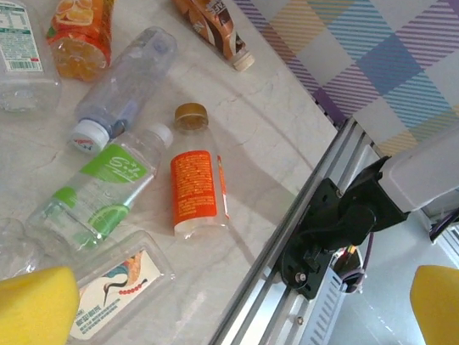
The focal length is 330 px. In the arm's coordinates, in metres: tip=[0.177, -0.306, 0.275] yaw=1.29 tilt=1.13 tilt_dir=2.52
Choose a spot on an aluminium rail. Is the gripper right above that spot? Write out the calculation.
Aluminium rail: at (264, 302)
Where the gripper would land: (76, 334)
Gap right in the picture ≈ 0.215 m
Gap up in the picture ≈ 0.048 m
Picture right, in the arm's axes = (cos(yaw), sin(yaw)) = (cos(1.29), sin(1.29)) = (0.277, 0.961)
Picture up, in the arm's axes = (-sin(yaw), cos(yaw)) = (-0.961, 0.277)
Move = gap right × picture right + gap up × picture up = 0.215 × (0.277, 0.961) + 0.048 × (-0.961, 0.277) = (0.013, 0.220) m
New position = tip + move = (0.177, -0.306) + (0.013, 0.220) = (0.190, -0.086) m
Distance to move = √(0.013² + 0.220²) = 0.220 m
Lined up (within 0.02 m)? 0.220 ≥ 0.02, so no
